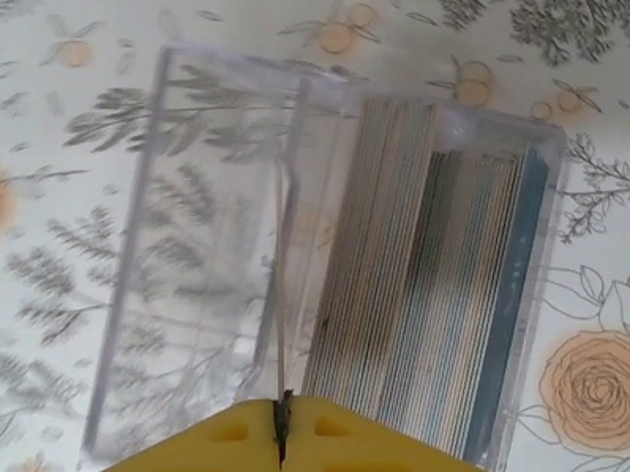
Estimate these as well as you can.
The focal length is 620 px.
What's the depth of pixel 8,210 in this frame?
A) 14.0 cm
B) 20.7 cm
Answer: B)
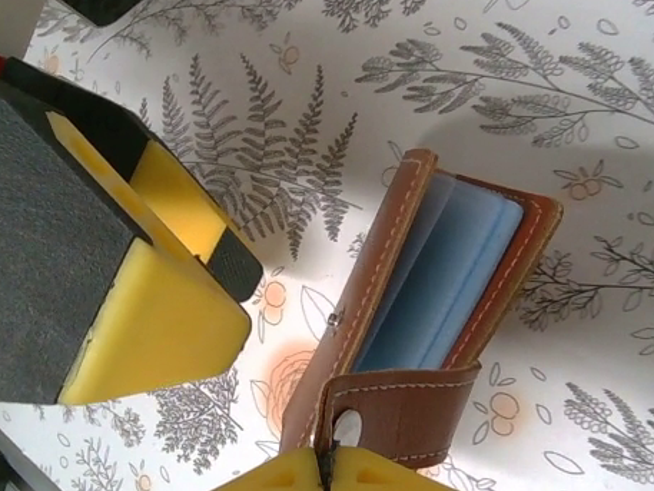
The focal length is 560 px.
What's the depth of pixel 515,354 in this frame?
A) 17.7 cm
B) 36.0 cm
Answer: A)
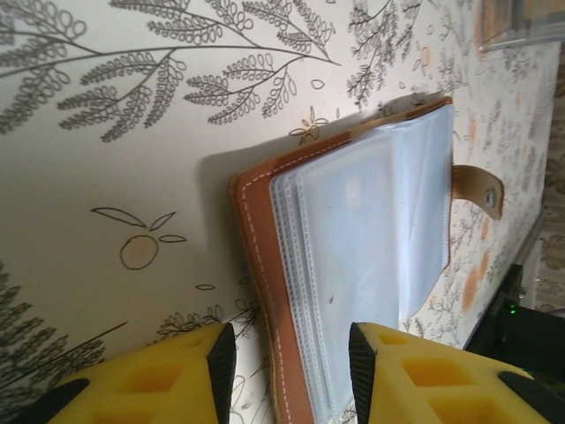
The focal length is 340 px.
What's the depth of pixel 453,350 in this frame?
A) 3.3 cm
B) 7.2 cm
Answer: B)
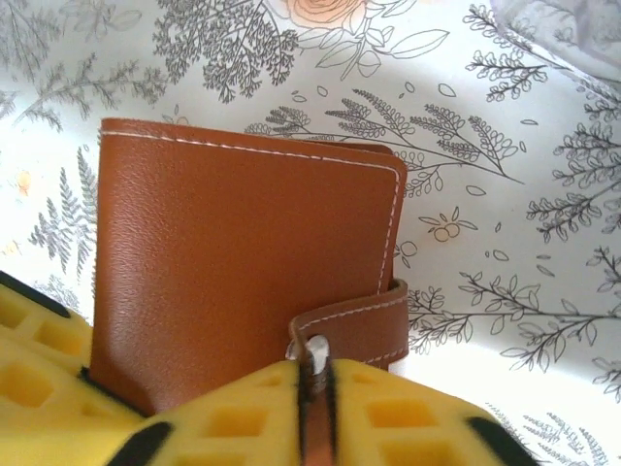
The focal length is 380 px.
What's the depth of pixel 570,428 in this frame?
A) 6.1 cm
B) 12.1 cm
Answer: B)
